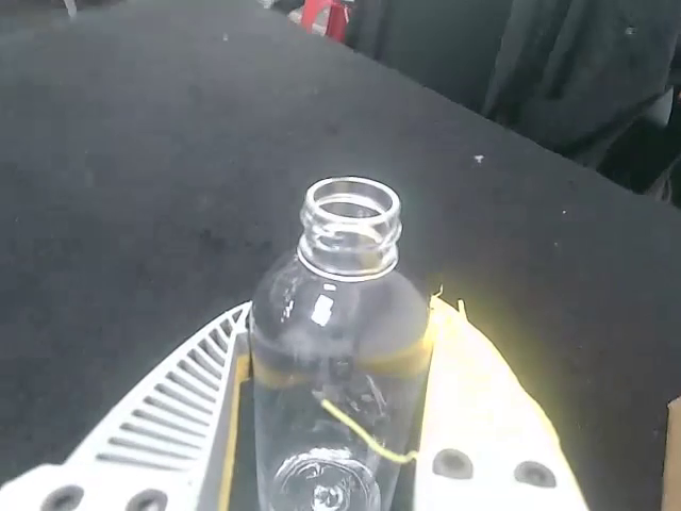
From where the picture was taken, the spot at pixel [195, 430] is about 88 millimetres away.
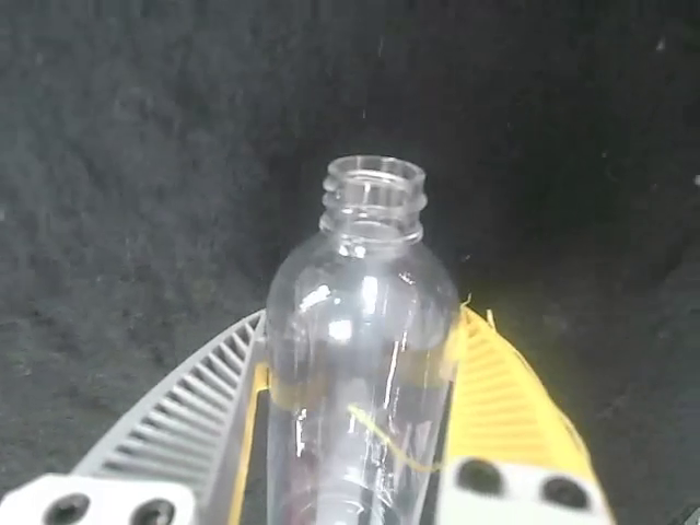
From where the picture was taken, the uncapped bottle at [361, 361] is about 100 millimetres away.
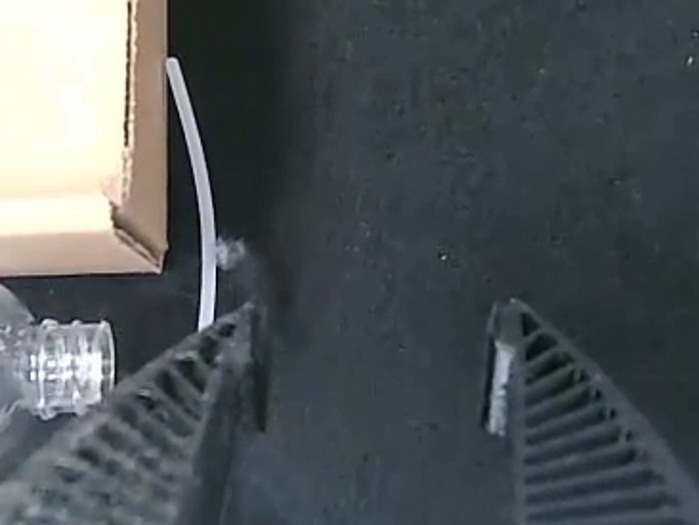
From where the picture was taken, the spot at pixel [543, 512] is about 93 millimetres away.
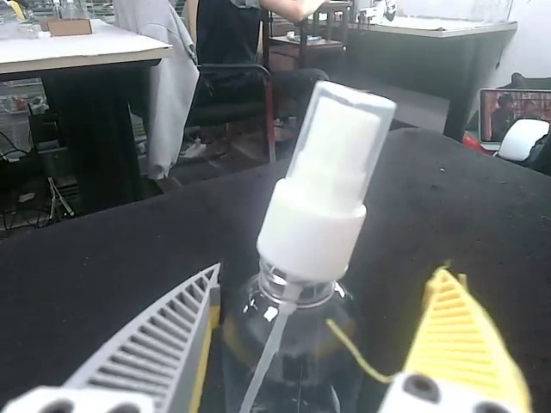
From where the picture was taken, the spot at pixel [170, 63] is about 1147 millimetres away.
